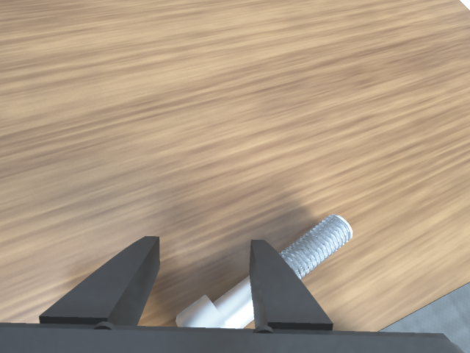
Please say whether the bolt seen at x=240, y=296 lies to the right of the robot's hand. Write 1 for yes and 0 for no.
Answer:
1
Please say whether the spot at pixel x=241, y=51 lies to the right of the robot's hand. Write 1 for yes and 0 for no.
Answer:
1
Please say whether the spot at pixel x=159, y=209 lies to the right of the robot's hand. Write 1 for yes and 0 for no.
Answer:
0
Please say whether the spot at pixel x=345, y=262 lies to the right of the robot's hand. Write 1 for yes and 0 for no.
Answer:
1
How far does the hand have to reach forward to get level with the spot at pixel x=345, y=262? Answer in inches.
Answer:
1.2
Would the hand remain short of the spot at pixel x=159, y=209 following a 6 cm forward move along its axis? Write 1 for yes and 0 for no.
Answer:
0
